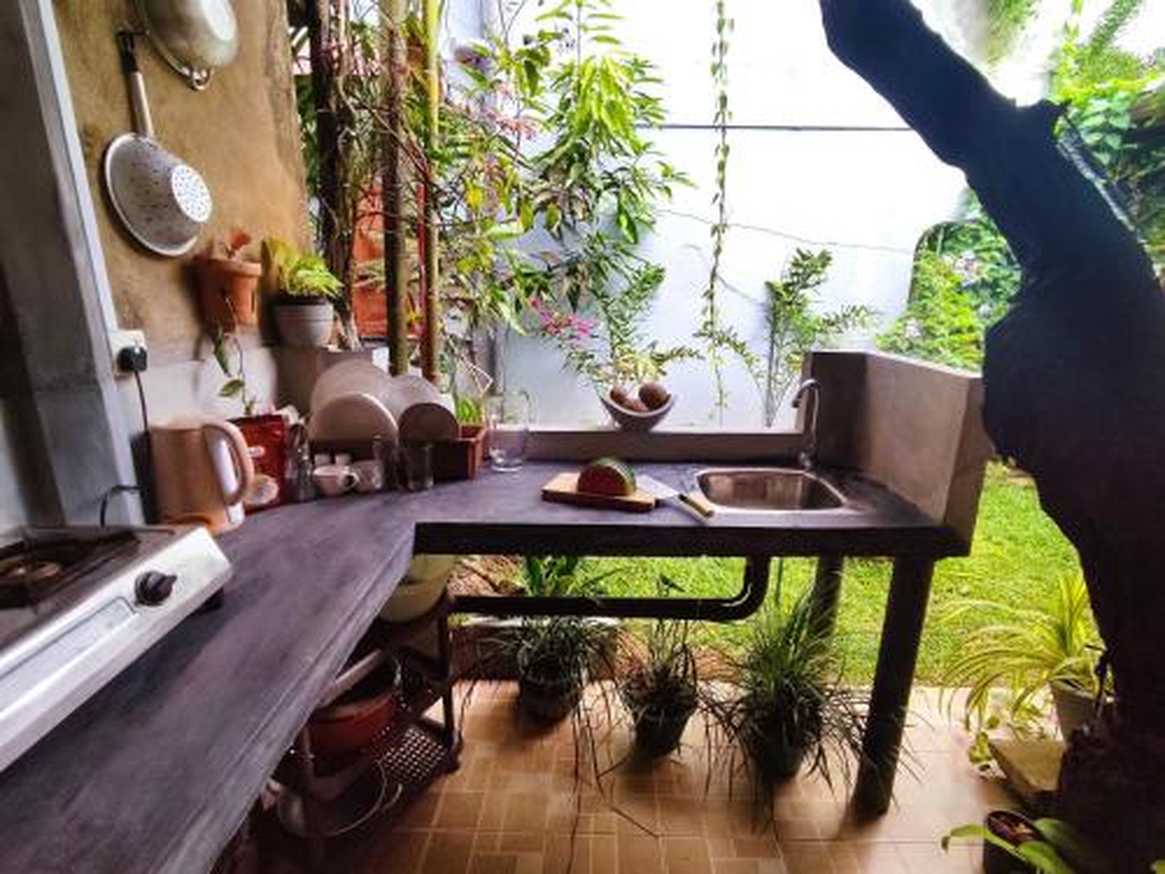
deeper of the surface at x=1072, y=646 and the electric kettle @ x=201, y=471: The surface at x=1072, y=646
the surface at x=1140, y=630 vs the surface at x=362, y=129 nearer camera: The surface at x=1140, y=630
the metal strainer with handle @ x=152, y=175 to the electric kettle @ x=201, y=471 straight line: 61 centimetres
